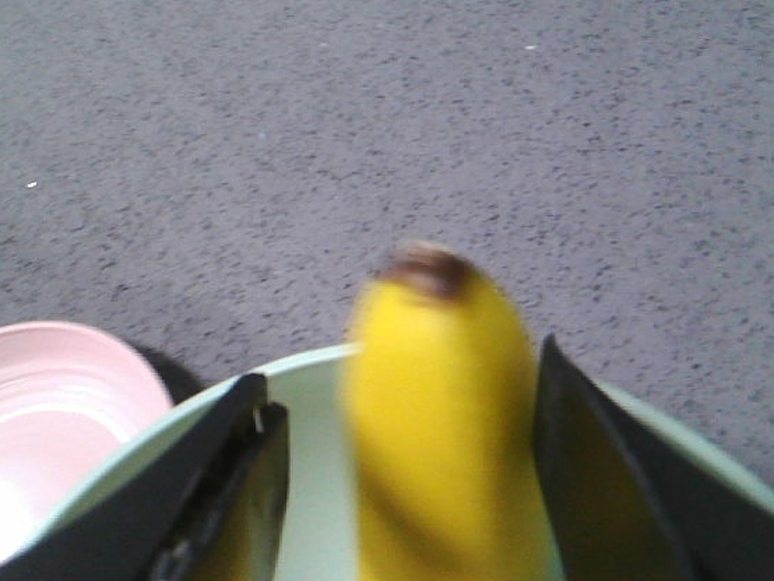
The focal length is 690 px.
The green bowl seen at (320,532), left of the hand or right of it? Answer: Left, judging by the image.
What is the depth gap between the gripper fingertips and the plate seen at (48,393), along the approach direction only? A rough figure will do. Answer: 16 cm in the pointing direction.
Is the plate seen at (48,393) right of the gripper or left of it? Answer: Left, as far as I can tell.
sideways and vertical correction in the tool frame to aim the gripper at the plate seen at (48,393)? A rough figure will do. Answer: In gripper coordinates, pointing the fingers straight at the plate seen at (48,393) calls for a shift of 15 cm to the left and 10 cm down.
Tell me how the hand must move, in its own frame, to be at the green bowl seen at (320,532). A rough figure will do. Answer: Shift 2 cm to the left, 8 cm down and 6 cm forward.
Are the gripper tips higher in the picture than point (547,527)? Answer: Yes.
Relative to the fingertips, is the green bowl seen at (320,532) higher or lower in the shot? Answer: The green bowl seen at (320,532) is lower in the shot.
